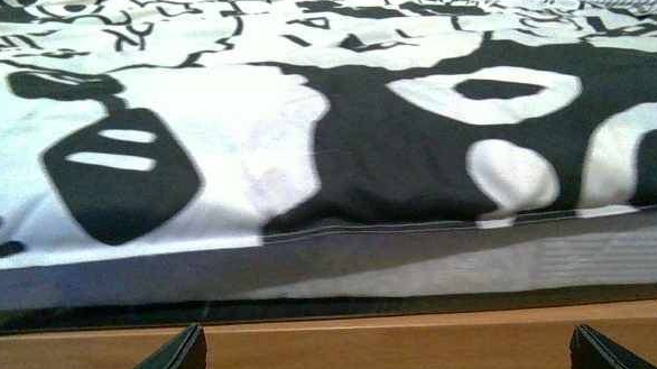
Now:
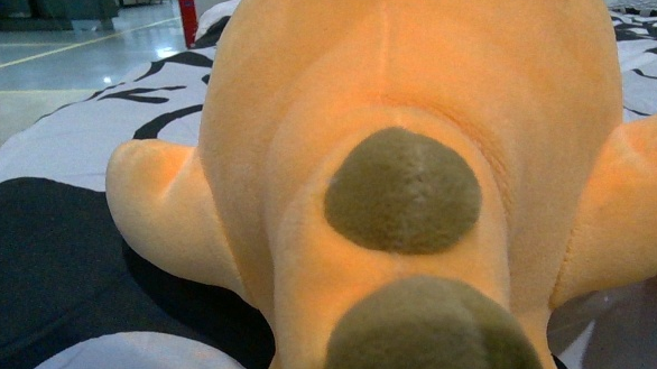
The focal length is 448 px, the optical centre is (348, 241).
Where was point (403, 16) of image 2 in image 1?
out of view
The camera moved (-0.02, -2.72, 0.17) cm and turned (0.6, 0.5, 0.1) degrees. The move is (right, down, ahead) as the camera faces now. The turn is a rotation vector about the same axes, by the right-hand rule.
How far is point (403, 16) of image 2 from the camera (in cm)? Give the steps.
Match in image 1: out of view, so can't triangulate
Depth ≈ 8.5 cm
